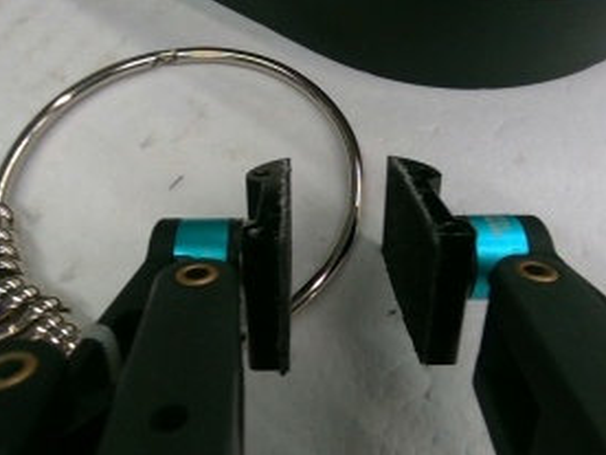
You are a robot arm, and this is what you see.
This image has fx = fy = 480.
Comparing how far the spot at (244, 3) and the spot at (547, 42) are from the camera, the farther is the spot at (244, 3).
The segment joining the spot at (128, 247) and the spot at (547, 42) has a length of 110 millimetres.
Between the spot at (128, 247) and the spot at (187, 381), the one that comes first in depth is the spot at (187, 381).
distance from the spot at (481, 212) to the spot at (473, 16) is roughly 44 millimetres
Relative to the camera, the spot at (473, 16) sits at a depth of 106 millimetres.
